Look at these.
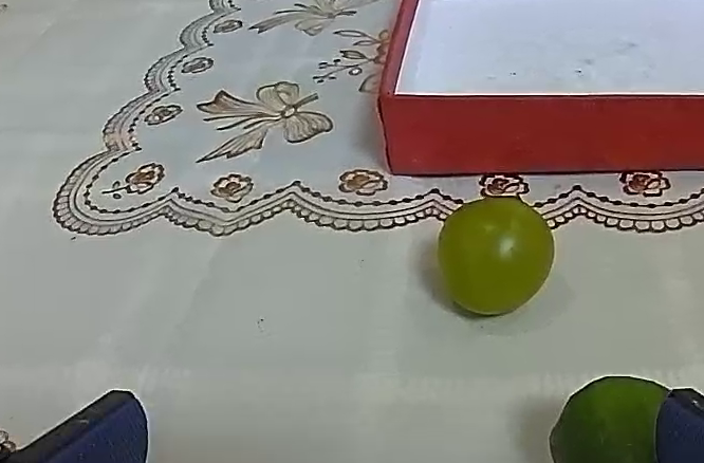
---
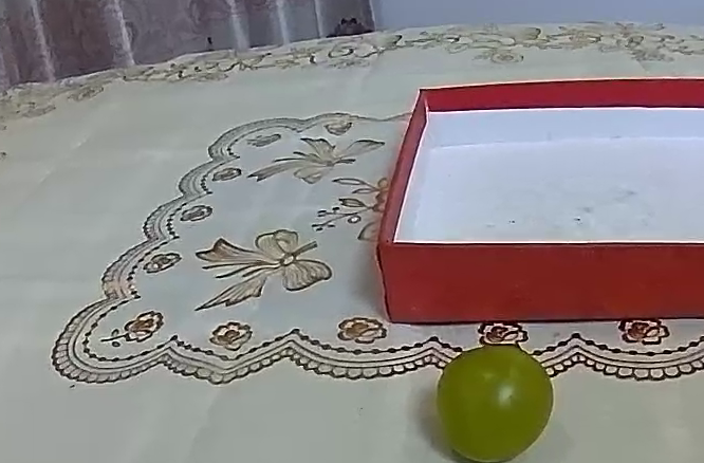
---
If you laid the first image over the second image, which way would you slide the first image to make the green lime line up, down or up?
Down
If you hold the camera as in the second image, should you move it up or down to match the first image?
Down
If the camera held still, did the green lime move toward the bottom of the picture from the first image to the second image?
Yes
